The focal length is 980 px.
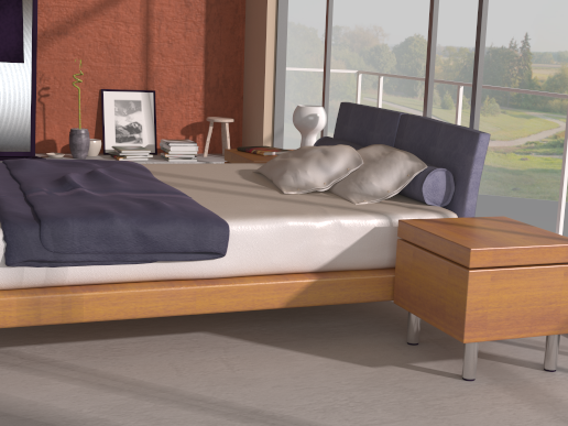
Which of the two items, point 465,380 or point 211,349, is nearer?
point 465,380

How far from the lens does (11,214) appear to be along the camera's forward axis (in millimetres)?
3991

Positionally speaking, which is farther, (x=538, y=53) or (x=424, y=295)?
(x=538, y=53)

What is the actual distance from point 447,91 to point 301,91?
392 centimetres

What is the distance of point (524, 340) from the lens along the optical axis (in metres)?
4.48

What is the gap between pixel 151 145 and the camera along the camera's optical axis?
8655 mm

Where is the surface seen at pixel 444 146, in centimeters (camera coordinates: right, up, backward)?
(81, 33, -489)

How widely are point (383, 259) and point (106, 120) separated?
4.63 metres

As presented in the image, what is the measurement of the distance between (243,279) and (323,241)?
0.39 m

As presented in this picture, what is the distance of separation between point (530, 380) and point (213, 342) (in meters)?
1.38

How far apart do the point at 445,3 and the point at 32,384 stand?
72.3 ft

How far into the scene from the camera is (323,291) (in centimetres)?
429

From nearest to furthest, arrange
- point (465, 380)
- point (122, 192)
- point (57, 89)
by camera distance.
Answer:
point (465, 380), point (122, 192), point (57, 89)

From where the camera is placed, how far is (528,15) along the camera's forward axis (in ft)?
78.0

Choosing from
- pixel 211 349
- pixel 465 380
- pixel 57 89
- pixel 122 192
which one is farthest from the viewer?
pixel 57 89

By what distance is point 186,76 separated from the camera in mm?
8753

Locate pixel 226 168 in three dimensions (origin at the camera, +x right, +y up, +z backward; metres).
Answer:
(-0.33, 0.25, -5.72)

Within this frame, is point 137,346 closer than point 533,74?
Yes

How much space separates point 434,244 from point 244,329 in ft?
3.40

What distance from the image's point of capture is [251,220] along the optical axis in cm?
422

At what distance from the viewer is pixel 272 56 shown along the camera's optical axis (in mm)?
8387

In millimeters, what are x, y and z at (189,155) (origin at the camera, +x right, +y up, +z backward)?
(-782, 478, -8325)

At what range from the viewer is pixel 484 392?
3.79 meters
